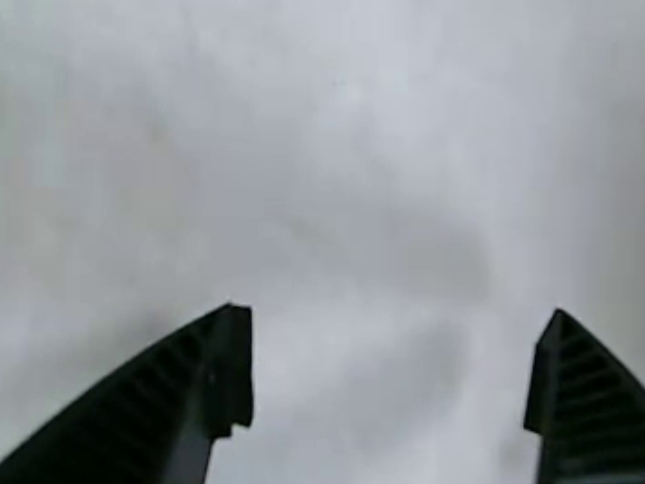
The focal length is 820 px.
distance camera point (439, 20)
137 mm
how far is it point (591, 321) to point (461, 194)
32 mm
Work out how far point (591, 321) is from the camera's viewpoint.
144 mm
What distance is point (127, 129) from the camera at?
137 mm
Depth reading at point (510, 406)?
145 mm
